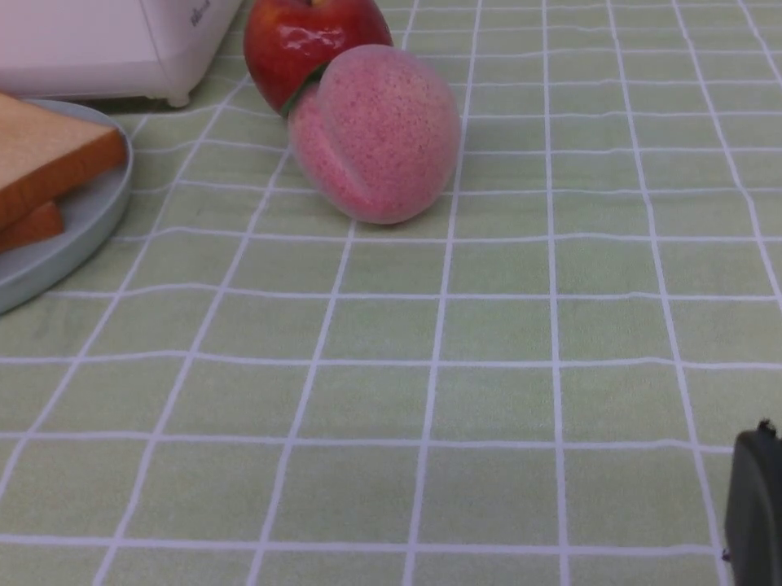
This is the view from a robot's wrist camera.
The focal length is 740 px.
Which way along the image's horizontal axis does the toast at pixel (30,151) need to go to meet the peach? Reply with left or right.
right
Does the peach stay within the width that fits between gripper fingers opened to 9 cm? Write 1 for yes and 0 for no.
1
